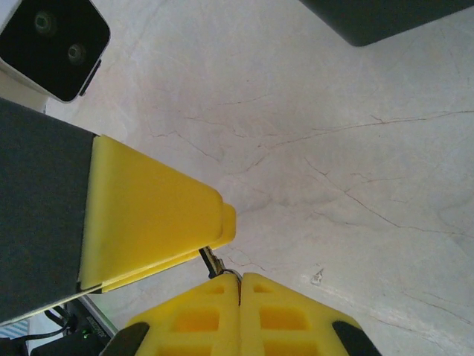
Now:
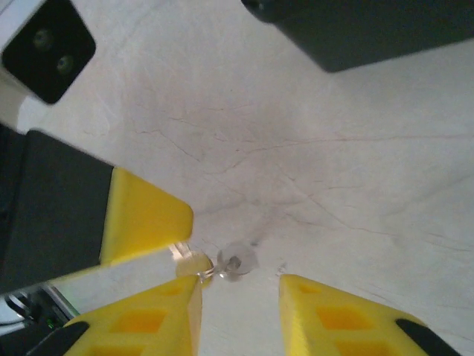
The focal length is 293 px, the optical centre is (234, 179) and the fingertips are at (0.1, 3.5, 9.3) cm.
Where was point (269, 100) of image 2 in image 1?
[291, 86]
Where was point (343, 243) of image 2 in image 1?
[391, 245]
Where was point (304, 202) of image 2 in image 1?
[340, 199]
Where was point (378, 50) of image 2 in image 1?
[421, 8]
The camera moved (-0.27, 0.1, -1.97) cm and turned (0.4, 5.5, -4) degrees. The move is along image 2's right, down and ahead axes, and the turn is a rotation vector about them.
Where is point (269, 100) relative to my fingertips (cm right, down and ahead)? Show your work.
Match in image 1: (291, 86)
Lens distortion: small
With the camera's turn undone = (291, 86) rotated by (-0.4, -5.5, 4) degrees = (268, 93)
Disparity in y = 93 - 100 = -7 px, too small to triangulate
Depth ≈ 20.0 cm
Right of the camera = (x - centre x) * depth / focal length = (269 - 234) * 20.0 / 293 = 2.4 cm
Down from the camera = (y - centre y) * depth / focal length = (100 - 179) * 20.0 / 293 = -5.4 cm
Offset = (right, down, depth) - fingertips = (2.4, -5.4, 20.0) - (0.1, 3.5, 9.3) = (2.3, -8.9, 10.7) cm
Between the fingers? no
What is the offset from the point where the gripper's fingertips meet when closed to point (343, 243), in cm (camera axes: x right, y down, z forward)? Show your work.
Match in image 1: (391, 245)
Lens distortion: small
With the camera's turn undone = (391, 245) rotated by (-0.4, -5.5, 4) degrees = (352, 254)
Disparity in y = 254 - 243 = 11 px
Pixels from centre = 254 - 179 = 75 px
Depth = (focal length * move down - pixels from centre * move ahead) / disparity = (293 * 0.1 - 75 * (-1.97)) / 11 = (29.3 - (-147.75)) / 11 = 177.05 / 11 = 16.1 cm
Right of the camera = (x - centre x) * depth / focal length = (343 - 234) * 16.1 / 293 = 6.0 cm
Down from the camera = (y - centre y) * depth / focal length = (243 - 179) * 16.1 / 293 = 3.5 cm
Offset = (right, down, depth) - fingertips = (6.0, 3.5, 16.1) - (0.1, 3.5, 9.3) = (5.9, 0.0, 6.8) cm
Between the fingers? no
